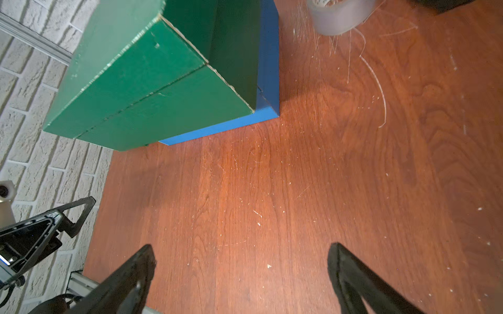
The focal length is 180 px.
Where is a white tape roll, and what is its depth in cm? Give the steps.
Location: (338, 17)
Endpoints: (312, 17), (366, 17)
Span in the image = 366 − 312 = 54 px
Actual span ≈ 8.2 cm
Depth = focal length × actual span ÷ span in the image = 180 × 8.2 ÷ 54 = 27.3 cm
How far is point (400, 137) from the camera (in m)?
0.21
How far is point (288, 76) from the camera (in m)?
0.33
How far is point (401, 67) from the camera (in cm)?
23.3
